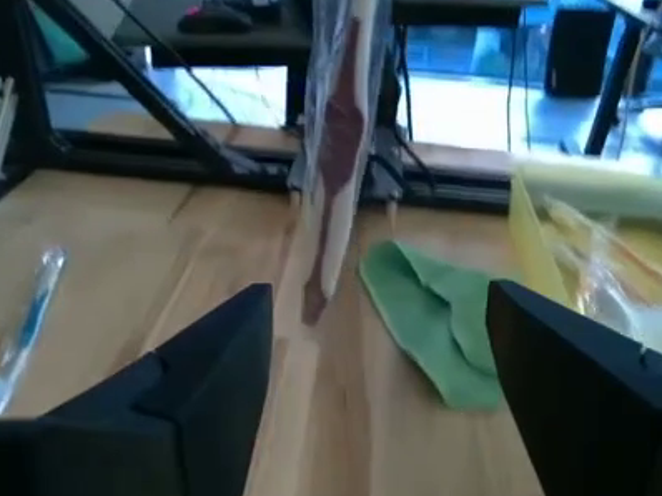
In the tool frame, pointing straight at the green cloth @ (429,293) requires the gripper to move down.
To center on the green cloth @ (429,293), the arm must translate right.
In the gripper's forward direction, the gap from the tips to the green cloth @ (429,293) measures 31.8 cm.
